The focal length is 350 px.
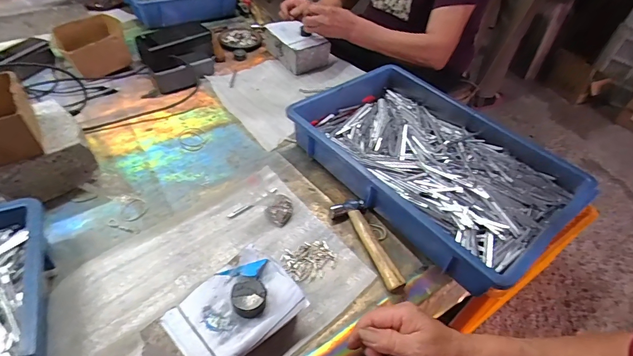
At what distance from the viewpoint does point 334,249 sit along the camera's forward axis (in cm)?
50.5

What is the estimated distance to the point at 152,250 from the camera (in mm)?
468

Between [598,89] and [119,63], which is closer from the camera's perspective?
[119,63]

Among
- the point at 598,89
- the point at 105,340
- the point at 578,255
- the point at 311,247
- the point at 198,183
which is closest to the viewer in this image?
the point at 105,340

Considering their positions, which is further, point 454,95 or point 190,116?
point 454,95

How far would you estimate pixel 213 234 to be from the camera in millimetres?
502

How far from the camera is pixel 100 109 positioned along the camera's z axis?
0.683 m

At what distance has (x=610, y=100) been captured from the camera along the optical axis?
143.7cm

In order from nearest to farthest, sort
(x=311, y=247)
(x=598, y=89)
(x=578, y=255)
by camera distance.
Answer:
(x=311, y=247) → (x=578, y=255) → (x=598, y=89)

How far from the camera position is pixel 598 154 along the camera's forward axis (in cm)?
133.2

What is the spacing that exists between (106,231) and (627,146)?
1.714 metres

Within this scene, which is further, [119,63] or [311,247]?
[119,63]

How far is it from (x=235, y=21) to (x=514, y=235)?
2.840ft

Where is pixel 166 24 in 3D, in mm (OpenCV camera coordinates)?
(-398, -408, 925)

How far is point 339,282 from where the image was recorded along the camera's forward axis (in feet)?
1.553

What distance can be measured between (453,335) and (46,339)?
435 millimetres

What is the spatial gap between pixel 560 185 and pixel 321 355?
1.443ft

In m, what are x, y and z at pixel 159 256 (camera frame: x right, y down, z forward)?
(-0.209, 0.104, 0.465)

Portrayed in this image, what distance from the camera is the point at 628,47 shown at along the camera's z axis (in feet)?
4.295

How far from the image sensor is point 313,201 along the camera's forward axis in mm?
564

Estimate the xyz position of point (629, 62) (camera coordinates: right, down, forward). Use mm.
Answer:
(1196, -440, 1331)

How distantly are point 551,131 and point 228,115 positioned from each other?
134.9cm

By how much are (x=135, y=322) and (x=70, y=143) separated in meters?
0.281
